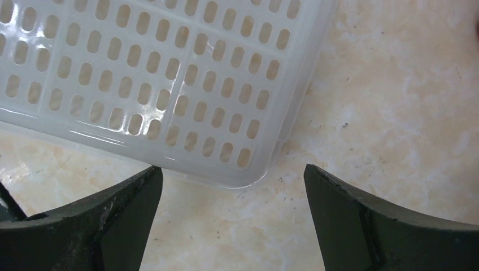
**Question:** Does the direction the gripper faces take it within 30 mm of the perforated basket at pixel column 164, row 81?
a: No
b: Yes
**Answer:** a

